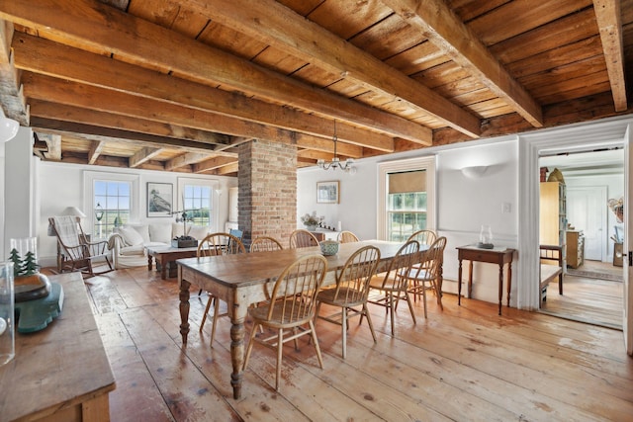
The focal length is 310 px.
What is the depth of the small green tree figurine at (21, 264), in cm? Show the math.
Edges: (8, 259), (36, 259)
Actual size ≈ 15.3 cm
Size in the image = 36 - 8 = 28 px
Distance = focal length · actual size / size in the image = 310 · 15.3 / 28 = 169.4 cm
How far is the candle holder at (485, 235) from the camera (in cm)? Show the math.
Edges: (485, 225), (485, 249)
Actual size ≈ 30.2 cm
Size in the image = 249 - 225 = 24 px
Distance = focal length · actual size / size in the image = 310 · 30.2 / 24 = 390.1 cm
